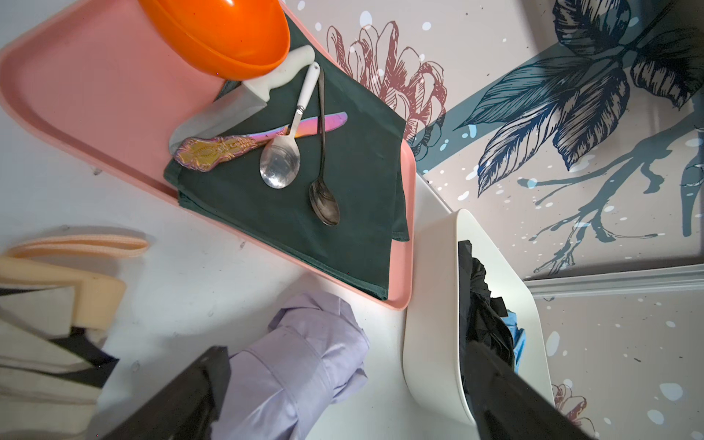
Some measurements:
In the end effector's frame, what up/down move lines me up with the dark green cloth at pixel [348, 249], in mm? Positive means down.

+68

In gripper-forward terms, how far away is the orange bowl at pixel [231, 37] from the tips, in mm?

194

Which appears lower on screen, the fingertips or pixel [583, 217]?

the fingertips

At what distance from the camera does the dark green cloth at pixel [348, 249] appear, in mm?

275

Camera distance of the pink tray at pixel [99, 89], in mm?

161

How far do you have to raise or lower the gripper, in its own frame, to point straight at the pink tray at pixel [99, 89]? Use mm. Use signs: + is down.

-84

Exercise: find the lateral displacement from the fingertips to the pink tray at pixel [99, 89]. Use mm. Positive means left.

+162

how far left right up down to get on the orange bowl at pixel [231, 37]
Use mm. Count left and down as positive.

[+101, -120]

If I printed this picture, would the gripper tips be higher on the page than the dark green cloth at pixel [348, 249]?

no

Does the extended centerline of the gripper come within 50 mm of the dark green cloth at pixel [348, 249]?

no

